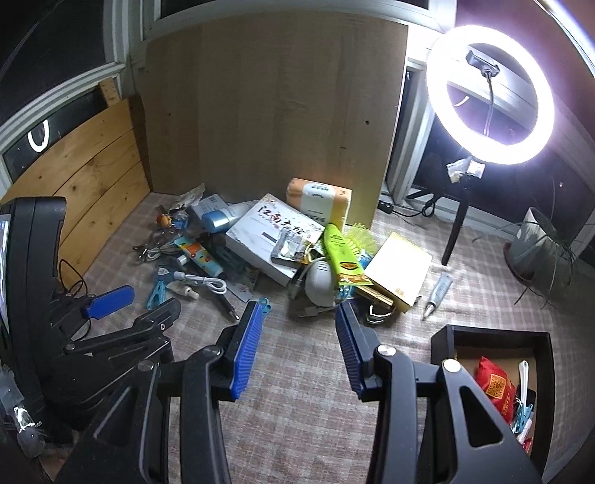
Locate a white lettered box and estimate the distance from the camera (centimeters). (272, 231), 36 centimeters
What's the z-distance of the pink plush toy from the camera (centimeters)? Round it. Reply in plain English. The camera can't see the pink plush toy from here.
